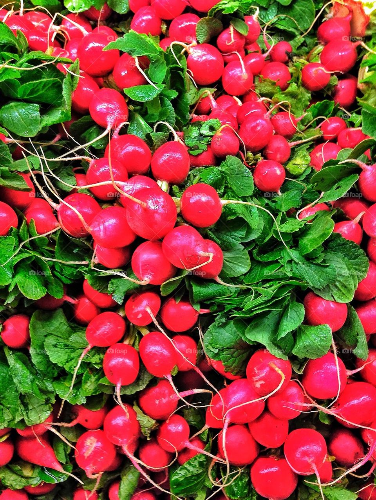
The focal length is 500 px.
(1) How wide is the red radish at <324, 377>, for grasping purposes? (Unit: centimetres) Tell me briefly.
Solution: The red radish at <324, 377> is roughly 2.9 centimetres across.
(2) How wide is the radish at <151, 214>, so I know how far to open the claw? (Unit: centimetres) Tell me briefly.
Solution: In reality, the radish at <151, 214> is 3.3 centimetres wide.
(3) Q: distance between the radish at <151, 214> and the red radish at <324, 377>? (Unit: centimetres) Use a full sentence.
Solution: The direct distance between the radish at <151, 214> and the red radish at <324, 377> works out to 15.3 centimetres.
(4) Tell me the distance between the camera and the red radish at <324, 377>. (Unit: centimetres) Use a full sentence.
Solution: Measured from the camera, the red radish at <324, 377> is 32.1 centimetres away.
